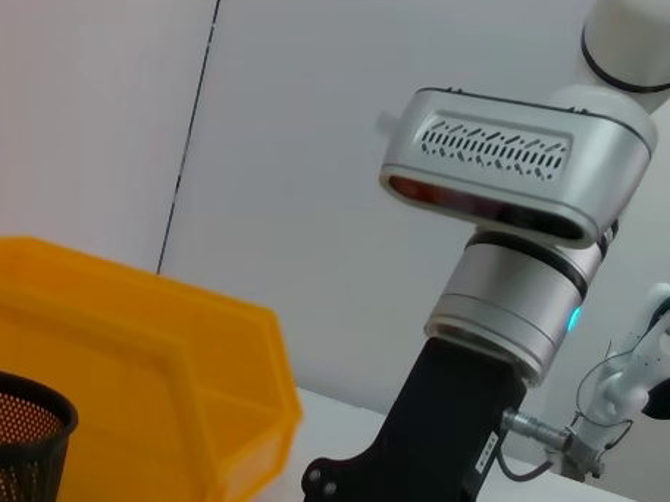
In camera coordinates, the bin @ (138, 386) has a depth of 16.7in.
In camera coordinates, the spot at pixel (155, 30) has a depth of 30.8in.
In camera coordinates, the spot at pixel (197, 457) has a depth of 16.7in.
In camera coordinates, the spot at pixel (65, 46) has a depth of 26.2in.
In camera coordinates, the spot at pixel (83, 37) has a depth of 26.9in.
